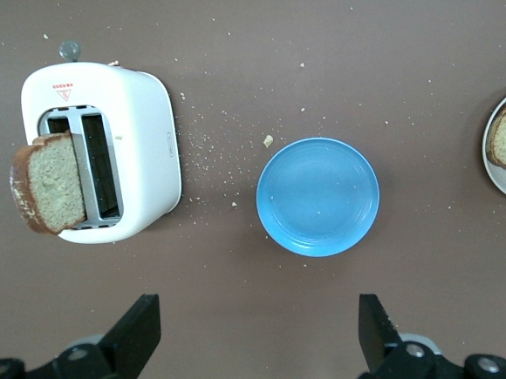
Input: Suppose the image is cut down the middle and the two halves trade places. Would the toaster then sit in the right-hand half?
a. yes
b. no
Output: a
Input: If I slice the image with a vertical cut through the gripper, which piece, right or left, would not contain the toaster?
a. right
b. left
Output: a
